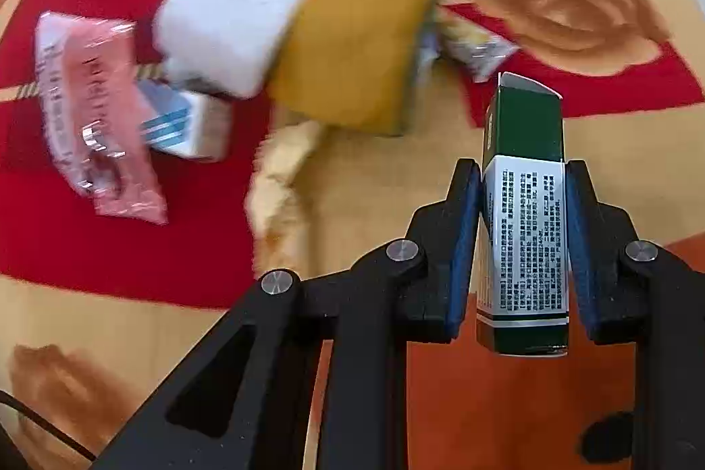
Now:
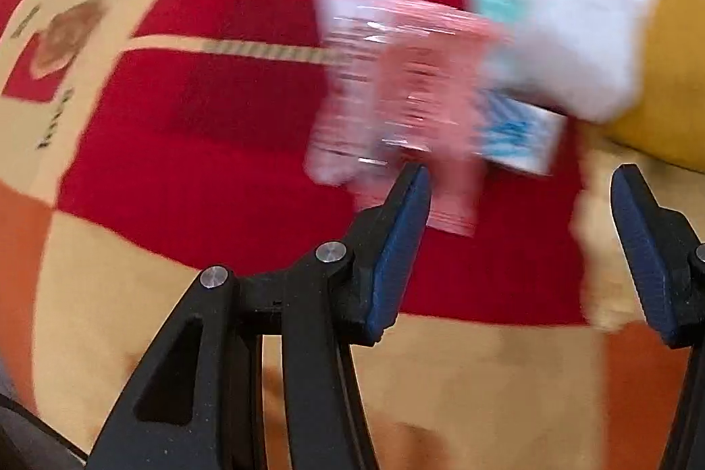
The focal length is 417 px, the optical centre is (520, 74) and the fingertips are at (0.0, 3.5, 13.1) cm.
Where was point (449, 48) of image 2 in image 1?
[111, 55]
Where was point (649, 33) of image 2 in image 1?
out of view
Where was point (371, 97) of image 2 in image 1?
[66, 111]
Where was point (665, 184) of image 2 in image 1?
[358, 152]
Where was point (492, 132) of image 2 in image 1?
[156, 125]
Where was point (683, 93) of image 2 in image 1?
[340, 48]
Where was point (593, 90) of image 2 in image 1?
[229, 65]
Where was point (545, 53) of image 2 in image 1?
[175, 38]
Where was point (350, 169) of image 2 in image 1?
[84, 175]
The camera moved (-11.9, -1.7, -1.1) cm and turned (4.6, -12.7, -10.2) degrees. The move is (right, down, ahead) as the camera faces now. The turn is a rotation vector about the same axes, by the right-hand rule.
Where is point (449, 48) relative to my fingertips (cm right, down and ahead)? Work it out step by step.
Same point in image 1: (111, 55)
Lens distortion: too large to triangulate
Estimated depth ≈ 15.9 cm
Right of the camera = (x - centre x) · depth / focal length = (449 - 520) · 15.9 / 417 = -2.7 cm
Down from the camera = (y - centre y) · depth / focal length = (48 - 74) · 15.9 / 417 = -1.0 cm
From the fingertips = (right, down, depth) - fingertips = (-2.7, -1.0, 15.9) - (0.0, 3.5, 13.1) = (-2.7, -4.5, 2.8) cm
Between the fingers? no
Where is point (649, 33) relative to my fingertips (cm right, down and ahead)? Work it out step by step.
Same point in image 1: out of view, so can't triangulate
Estimated depth ≈ 21.4 cm
Right of the camera ≈ 6.9 cm
Down from the camera ≈ -2.2 cm
From the fingertips = (right, down, depth) - fingertips = (6.9, -2.2, 21.4) - (0.0, 3.5, 13.1) = (6.9, -5.7, 8.3) cm
Between the fingers? no
